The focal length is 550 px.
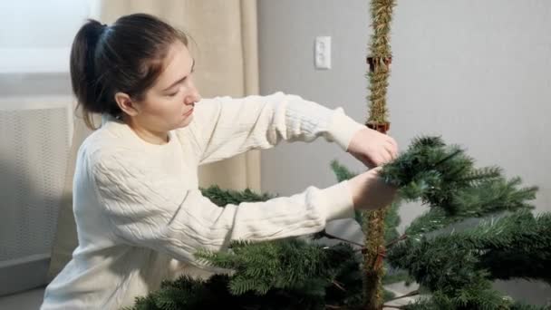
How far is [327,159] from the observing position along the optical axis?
5.61ft

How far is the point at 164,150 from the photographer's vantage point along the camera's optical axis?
92 centimetres

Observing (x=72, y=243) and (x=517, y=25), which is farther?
(x=72, y=243)

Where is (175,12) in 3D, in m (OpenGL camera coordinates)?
(-0.30, 0.42, -1.62)

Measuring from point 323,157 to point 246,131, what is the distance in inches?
28.6

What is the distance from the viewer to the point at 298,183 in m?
1.83

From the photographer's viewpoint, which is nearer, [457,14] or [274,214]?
[274,214]

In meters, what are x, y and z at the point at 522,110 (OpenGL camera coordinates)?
(0.56, 0.10, -1.24)

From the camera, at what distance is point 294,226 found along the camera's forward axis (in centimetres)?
73

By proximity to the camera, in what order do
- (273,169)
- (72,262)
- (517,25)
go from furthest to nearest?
(273,169), (517,25), (72,262)

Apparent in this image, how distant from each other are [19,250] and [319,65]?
104 cm

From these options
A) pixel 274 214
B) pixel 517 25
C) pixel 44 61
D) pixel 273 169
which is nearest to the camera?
pixel 274 214

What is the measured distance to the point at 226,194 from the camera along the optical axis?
3.33 ft

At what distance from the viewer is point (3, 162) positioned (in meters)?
1.51

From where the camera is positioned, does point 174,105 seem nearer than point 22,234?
Yes

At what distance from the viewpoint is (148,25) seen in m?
0.86

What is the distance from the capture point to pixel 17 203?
156cm

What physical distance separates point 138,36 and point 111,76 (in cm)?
8

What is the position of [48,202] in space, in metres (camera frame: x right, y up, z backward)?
(-0.66, -0.14, -1.60)

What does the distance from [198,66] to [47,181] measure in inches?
22.1

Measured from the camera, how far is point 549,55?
3.86ft

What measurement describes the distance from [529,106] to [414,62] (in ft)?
1.02

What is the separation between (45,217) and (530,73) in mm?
1342
